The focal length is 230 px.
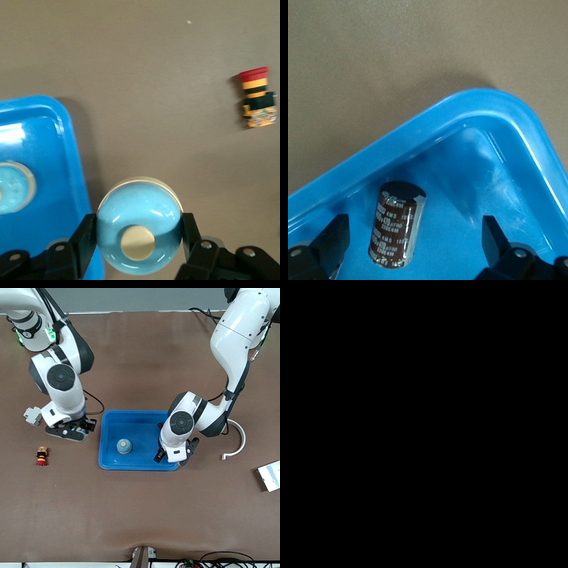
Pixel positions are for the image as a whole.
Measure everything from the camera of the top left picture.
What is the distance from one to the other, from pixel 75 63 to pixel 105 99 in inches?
2.38

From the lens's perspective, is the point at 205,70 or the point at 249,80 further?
the point at 205,70

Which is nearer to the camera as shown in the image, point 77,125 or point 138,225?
point 138,225

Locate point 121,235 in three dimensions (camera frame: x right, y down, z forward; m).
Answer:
(-0.011, 0.058, 0.137)

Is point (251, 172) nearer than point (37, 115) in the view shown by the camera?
No

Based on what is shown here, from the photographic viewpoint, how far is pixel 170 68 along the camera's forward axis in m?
0.308

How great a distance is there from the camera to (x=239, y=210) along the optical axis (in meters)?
0.326

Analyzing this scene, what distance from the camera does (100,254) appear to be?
0.287 meters

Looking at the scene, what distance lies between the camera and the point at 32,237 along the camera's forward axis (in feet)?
1.018

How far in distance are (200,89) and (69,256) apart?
0.268m

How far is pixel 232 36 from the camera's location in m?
0.309

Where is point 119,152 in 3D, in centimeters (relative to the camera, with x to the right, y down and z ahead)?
(-2.7, 1.8, 31.3)

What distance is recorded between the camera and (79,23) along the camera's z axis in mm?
300

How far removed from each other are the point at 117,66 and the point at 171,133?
0.116 meters

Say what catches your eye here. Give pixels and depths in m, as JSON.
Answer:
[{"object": "light-blue bell", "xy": [138, 227], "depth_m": 0.133}]

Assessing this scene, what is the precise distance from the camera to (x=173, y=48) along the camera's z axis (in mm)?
307

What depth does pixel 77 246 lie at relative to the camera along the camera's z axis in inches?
4.73

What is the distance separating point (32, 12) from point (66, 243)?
29.9cm
